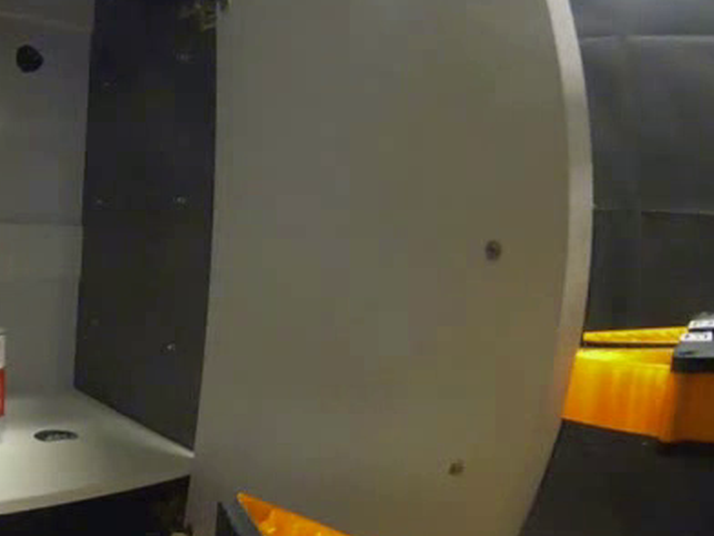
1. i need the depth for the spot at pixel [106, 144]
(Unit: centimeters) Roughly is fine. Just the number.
60
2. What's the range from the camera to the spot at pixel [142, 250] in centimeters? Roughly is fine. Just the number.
56
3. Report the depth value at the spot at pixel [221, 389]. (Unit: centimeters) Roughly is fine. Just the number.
47
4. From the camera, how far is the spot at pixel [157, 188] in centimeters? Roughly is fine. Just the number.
54
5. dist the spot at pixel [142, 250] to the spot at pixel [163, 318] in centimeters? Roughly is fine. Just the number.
8
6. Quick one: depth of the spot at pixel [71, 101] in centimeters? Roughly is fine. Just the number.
61
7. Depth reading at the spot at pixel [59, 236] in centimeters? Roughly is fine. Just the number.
61
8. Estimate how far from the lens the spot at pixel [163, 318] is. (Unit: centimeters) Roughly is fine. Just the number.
54
